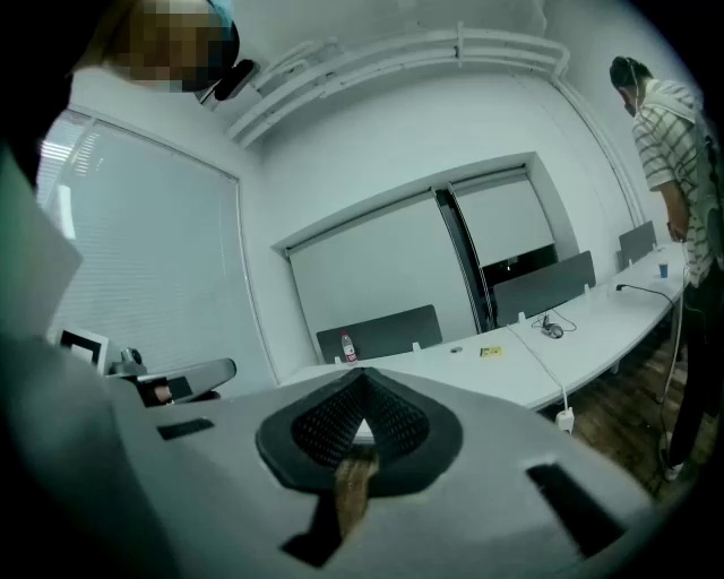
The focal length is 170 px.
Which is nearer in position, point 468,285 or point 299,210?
point 468,285

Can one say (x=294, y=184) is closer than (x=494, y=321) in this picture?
No

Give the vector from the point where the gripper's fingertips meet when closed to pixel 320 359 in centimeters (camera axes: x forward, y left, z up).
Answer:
(128.6, 36.6, -57.9)

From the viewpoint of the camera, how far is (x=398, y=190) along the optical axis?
3.450 feet

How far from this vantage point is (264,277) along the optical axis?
1.18 metres

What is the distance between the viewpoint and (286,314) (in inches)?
50.07

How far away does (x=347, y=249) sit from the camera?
1.27 m

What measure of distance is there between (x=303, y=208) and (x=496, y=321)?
5.376ft

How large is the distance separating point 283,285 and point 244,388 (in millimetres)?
811

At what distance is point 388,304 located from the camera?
3.897 feet

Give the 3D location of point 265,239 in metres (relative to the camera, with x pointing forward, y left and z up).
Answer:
(1.288, 0.825, 0.400)

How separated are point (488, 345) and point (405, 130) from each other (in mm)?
1509

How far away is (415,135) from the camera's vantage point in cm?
96.4

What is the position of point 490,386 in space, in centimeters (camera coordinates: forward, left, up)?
(44.2, -42.3, -33.2)

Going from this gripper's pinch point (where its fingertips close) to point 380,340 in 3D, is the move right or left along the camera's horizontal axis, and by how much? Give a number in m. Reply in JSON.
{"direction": "right", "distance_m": 0.114}

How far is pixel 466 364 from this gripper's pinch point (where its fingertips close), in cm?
74.2

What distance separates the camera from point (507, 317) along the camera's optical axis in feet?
2.56

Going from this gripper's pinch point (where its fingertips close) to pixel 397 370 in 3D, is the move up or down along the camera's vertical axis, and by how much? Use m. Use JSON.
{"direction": "down", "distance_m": 0.373}

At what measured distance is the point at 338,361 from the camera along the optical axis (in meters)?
1.11

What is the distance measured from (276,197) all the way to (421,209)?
1.24 metres

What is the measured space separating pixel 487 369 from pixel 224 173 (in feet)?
6.86

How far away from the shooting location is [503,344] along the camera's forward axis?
2.102ft

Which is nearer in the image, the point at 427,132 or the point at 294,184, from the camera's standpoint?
the point at 427,132

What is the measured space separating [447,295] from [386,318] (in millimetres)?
449

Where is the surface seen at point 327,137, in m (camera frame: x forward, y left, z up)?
(1.191, 0.315, 1.308)
